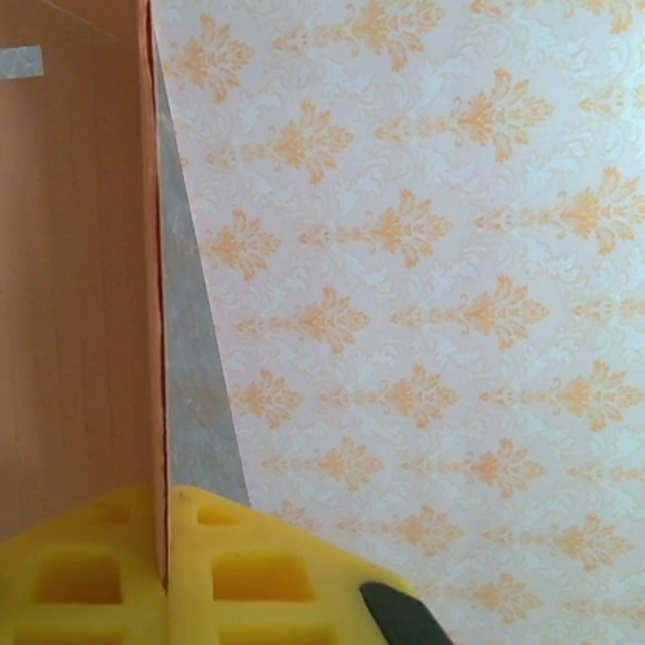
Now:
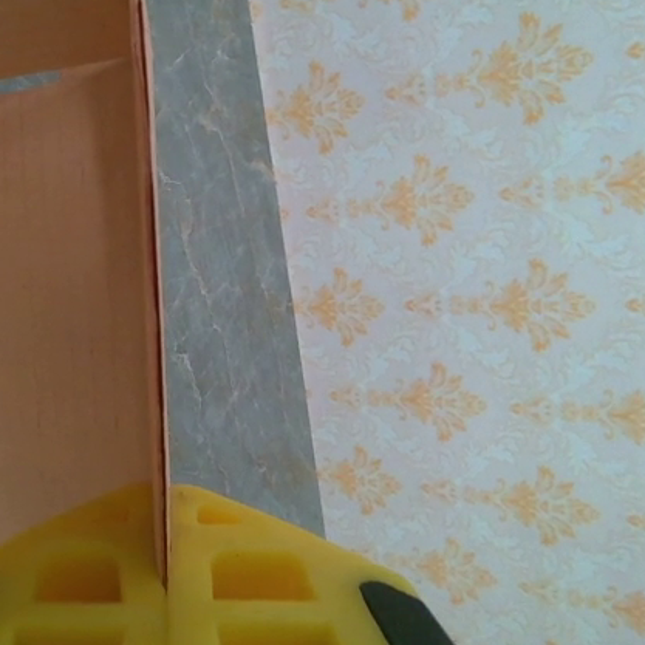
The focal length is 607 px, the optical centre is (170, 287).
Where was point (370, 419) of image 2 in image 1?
[273, 344]
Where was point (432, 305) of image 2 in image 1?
[321, 236]
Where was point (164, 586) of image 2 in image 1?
on the gripper
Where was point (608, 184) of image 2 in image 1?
[460, 121]
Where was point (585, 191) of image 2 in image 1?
[442, 127]
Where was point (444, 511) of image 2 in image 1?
[340, 414]
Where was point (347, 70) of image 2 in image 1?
[236, 22]
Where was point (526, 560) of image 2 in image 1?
[406, 444]
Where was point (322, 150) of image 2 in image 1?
[217, 99]
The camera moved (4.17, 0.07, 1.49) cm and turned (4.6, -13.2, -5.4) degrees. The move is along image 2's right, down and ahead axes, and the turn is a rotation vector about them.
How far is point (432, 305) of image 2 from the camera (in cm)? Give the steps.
In image 1: (321, 236)
Lens distortion: small
With the camera's turn undone = (321, 236) rotated by (-4.6, 13.2, 5.4) degrees = (483, 305)
Shift in x = 483 - 432 = 51 px
Pixels from centre = 483 - 170 = 313 px
Depth = (focal length × move right - pixels from centre × move ahead) / shift = (607 × 4.17 - 313 × 1.49) / 51 = (2531.19 - 466.37) / 51 = 2064.82 / 51 = 40.5 cm
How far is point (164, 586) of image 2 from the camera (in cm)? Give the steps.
In image 1: it moves with the camera, so can't triangulate
Depth ≈ 6.4 cm
